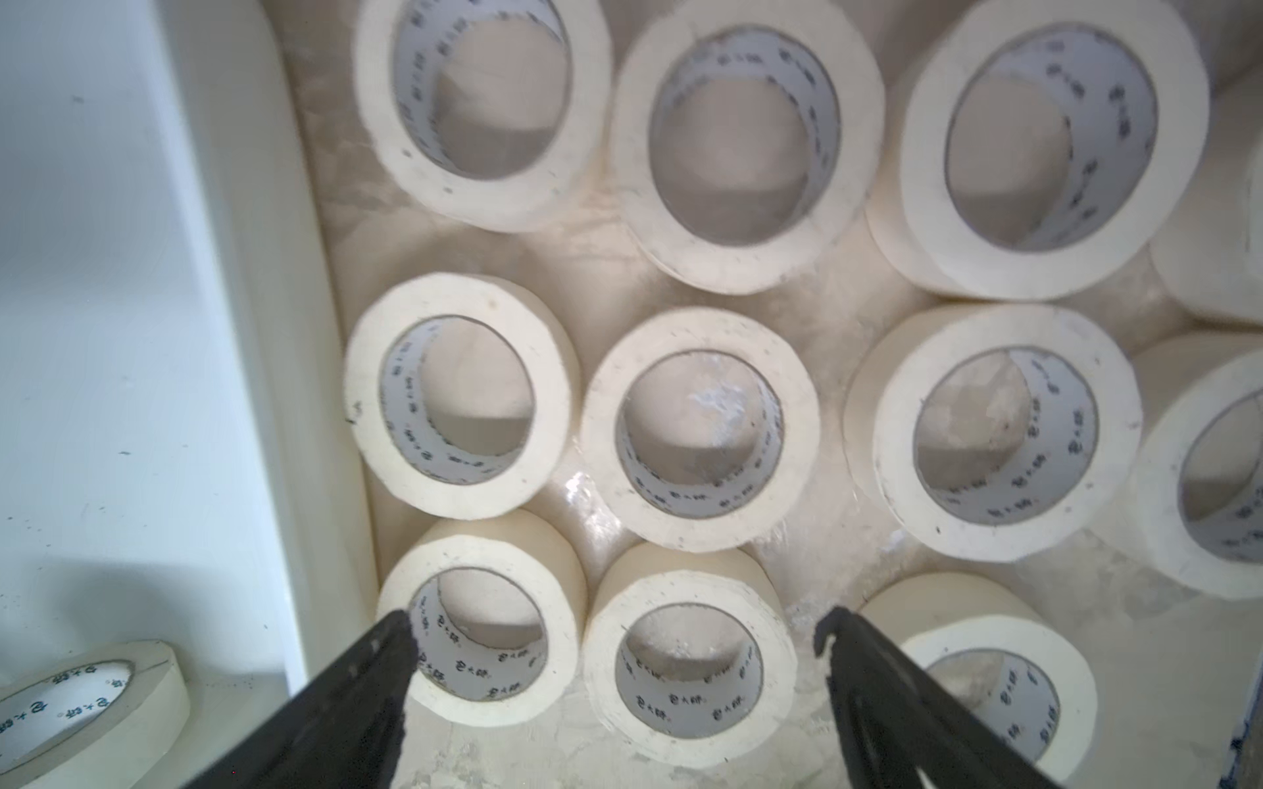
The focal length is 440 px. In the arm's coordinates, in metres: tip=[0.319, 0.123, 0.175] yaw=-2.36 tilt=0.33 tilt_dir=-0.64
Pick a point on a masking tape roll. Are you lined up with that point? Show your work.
Masking tape roll: pixel (454, 483)
Going straight down, the gripper lands at: (641, 442)
Error right in the picture ≈ -0.097 m
Error up in the picture ≈ -0.014 m
Picture right, in the arm's axes = (cos(yaw), sin(yaw)) = (cos(-2.36), sin(-2.36)) = (-0.710, -0.704)
Picture up, in the arm's axes = (-sin(yaw), cos(yaw)) = (0.704, -0.710)
Move = error right × picture right + error up × picture up = -0.097 × (-0.710, -0.704) + (-0.014) × (0.704, -0.710) = (0.059, 0.078) m
Target = tip + move = (0.319, 0.123) + (0.059, 0.078) = (0.378, 0.201) m
Distance to move = √(0.059² + 0.078²) = 0.098 m
Lined up (within 0.02 m)? 0.098 ≥ 0.02, so no
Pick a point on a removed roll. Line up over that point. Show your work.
Removed roll: pixel (993, 519)
Going straight down, the gripper lands at: (641, 442)
Error right in the picture ≈ 0.177 m
Error up in the picture ≈ -0.026 m
Picture right, in the arm's axes = (cos(yaw), sin(yaw)) = (cos(-2.36), sin(-2.36)) = (-0.710, -0.704)
Picture up, in the arm's axes = (-sin(yaw), cos(yaw)) = (0.704, -0.710)
Move = error right × picture right + error up × picture up = 0.177 × (-0.710, -0.704) + (-0.026) × (0.704, -0.710) = (-0.144, -0.106) m
Target = tip + move = (0.319, 0.123) + (-0.144, -0.106) = (0.175, 0.017) m
Distance to move = √((-0.144)² + (-0.106)²) = 0.179 m
Lined up already (within 0.02 m)? 0.179 ≥ 0.02, so no
